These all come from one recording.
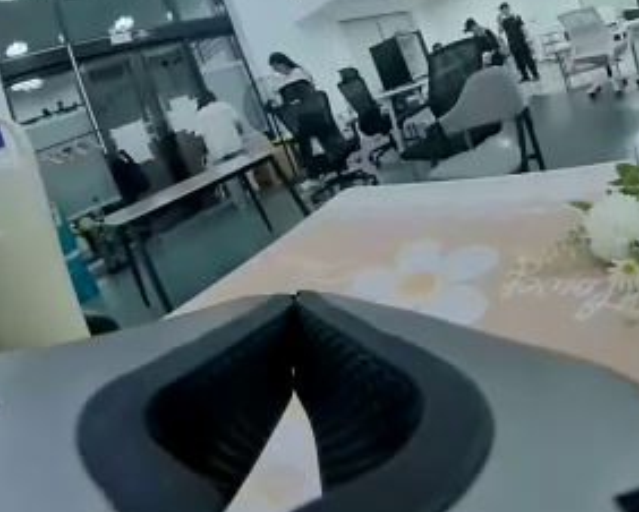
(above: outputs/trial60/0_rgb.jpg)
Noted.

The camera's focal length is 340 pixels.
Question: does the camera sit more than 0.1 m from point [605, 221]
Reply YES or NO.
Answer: YES.

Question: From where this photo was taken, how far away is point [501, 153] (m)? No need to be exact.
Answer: Looks like 1.4 m.

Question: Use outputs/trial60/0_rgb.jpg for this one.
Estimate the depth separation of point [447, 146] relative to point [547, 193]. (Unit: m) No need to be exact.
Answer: Around 1.3 m, I think.

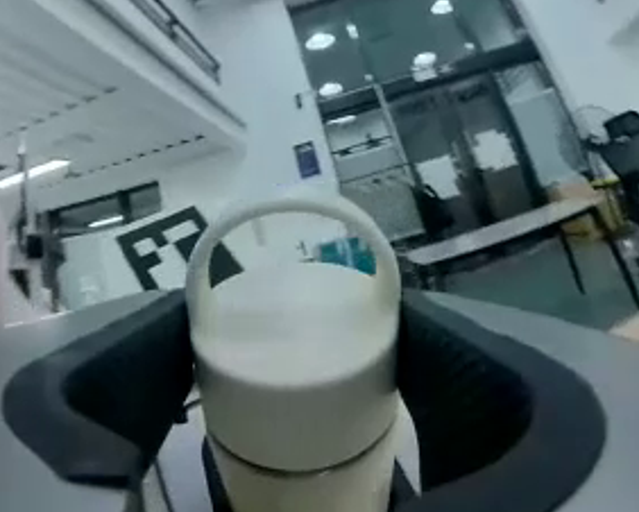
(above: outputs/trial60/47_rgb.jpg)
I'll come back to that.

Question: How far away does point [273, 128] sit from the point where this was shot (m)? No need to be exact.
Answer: I'd estimate 4.3 m.

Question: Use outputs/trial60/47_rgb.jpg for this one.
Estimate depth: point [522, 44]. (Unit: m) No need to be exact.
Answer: 4.1 m, roughly.

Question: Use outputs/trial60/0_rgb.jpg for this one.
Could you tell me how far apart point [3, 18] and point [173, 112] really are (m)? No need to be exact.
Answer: 2.6 m

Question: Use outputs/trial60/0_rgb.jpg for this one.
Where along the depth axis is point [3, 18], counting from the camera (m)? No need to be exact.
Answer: I'd estimate 2.5 m.

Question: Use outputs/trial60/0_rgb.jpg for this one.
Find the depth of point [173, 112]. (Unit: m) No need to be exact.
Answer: It's roughly 4.2 m from the lens.

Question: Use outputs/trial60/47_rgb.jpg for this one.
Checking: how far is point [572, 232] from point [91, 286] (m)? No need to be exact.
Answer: That's roughly 6.4 m.

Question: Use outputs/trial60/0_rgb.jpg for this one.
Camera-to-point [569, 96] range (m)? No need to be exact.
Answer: Somewhere near 3.1 m.

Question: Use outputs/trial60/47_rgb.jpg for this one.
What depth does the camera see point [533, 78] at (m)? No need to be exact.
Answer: Maybe 4.1 m.

